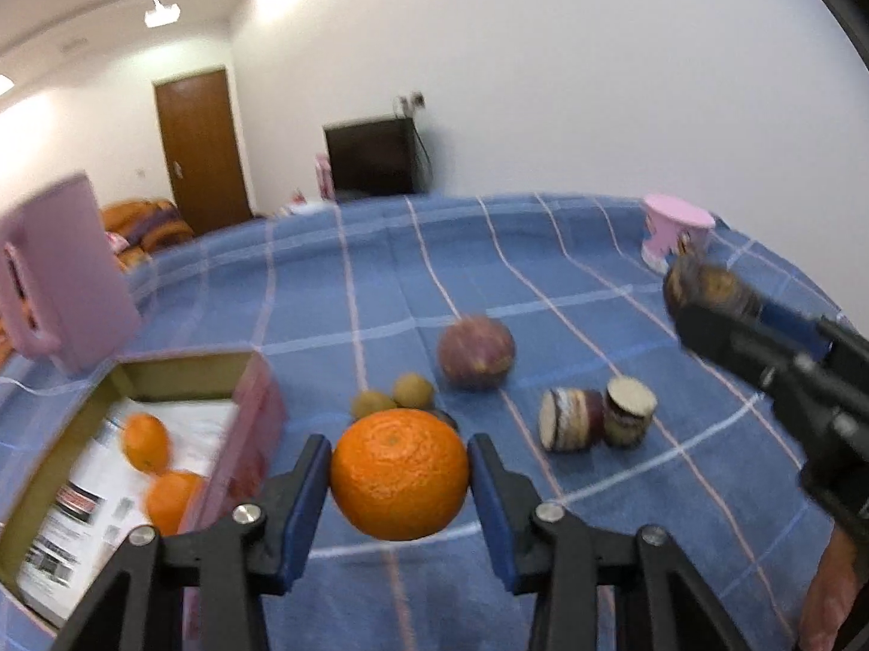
From the camera's view, which side of the pink cup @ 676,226 should you push, right or left, to slide it toward the tall pink kettle? right
If the photo is revealed on screen with an upward wipe, which of the purple round fruit @ 476,350 or the orange @ 400,464 shows up first? the orange
Would light from a torch held at the tall pink kettle have to travel right or left across the picture to reach the pink cup? right
In a coordinate system for this image where y increases upward, would the orange @ 400,464 get a lower y value than the tall pink kettle? yes
